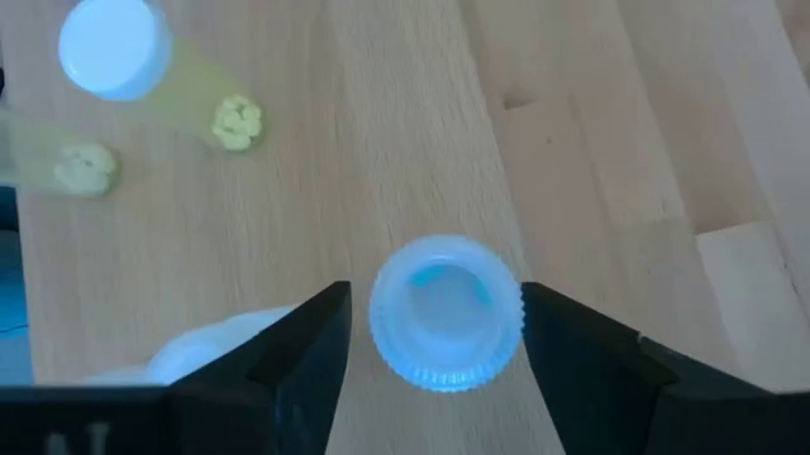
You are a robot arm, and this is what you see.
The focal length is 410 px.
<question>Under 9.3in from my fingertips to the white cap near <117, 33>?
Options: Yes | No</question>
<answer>Yes</answer>
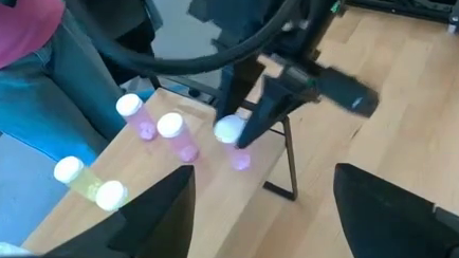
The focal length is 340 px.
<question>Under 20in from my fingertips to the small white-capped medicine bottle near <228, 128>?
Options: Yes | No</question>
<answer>Yes</answer>
